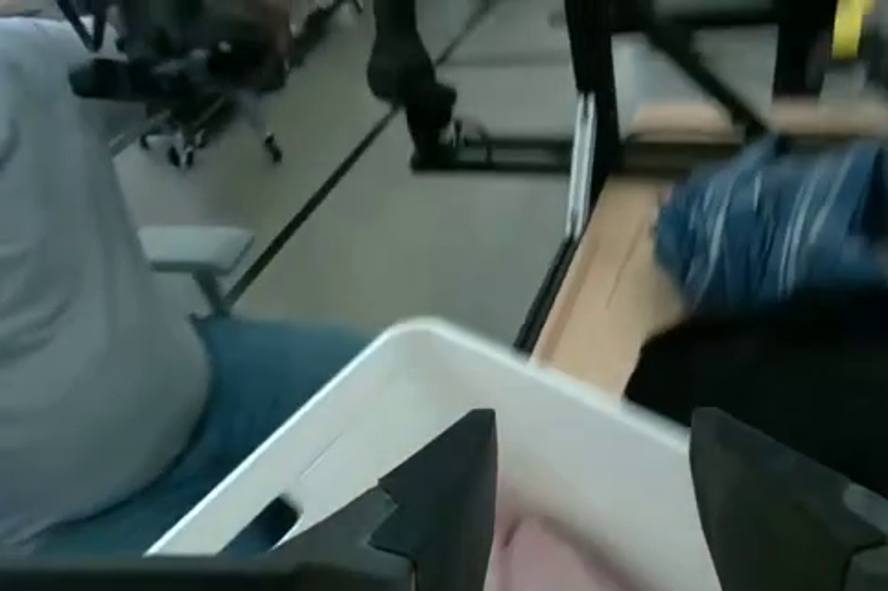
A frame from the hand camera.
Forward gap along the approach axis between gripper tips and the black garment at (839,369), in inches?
Approx. 10.8 in.
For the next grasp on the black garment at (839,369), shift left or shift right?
Right.
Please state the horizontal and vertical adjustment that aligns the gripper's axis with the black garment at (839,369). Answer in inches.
Right by 7.7 in, down by 4.2 in.
